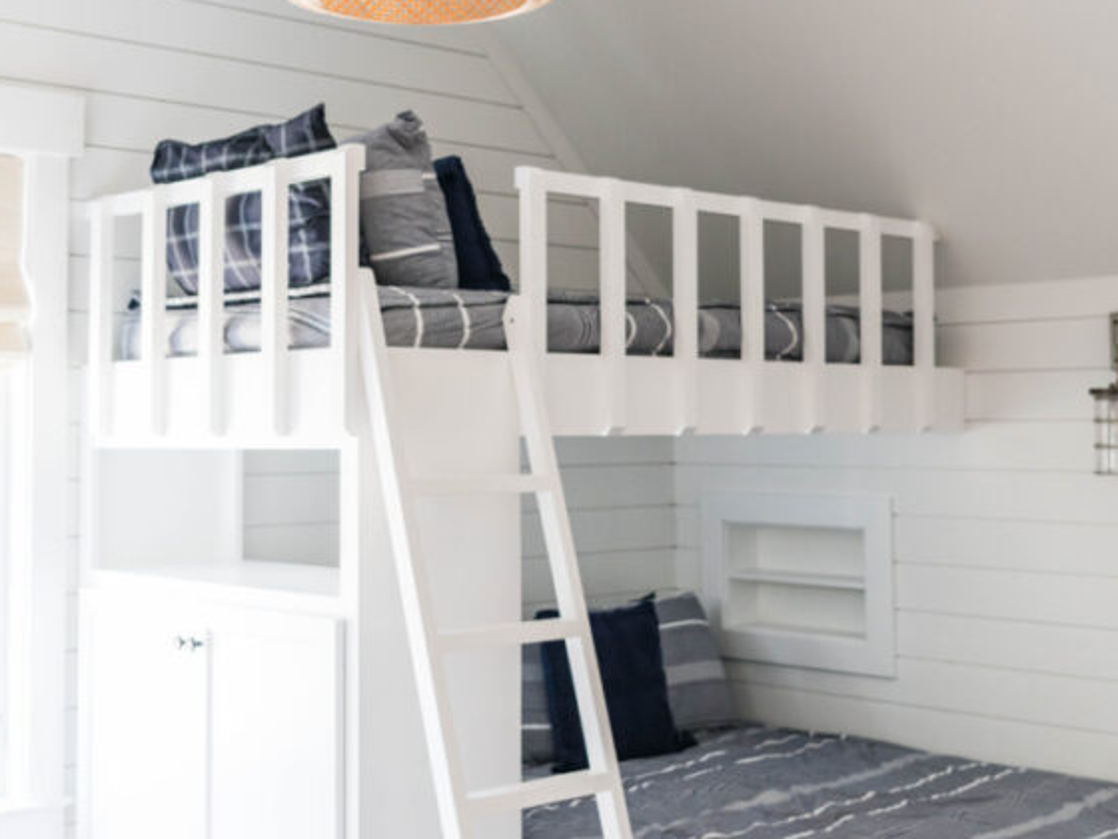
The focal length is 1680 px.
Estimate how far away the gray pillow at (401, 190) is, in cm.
292.8
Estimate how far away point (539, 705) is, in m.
3.816
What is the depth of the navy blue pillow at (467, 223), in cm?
325.6
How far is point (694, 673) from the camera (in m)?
4.254
